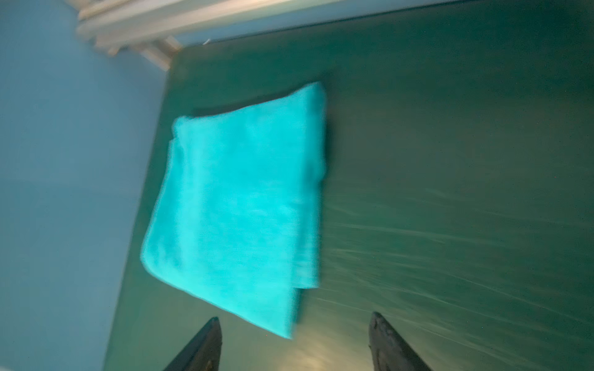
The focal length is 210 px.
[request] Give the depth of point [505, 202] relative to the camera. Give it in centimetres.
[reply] 14.2
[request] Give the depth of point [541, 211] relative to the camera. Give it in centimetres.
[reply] 13.4
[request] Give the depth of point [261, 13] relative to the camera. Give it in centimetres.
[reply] 19.4
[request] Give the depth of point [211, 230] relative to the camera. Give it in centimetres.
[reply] 22.9
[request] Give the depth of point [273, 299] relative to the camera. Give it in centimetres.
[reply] 19.2
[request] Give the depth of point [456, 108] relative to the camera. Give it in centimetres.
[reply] 16.0
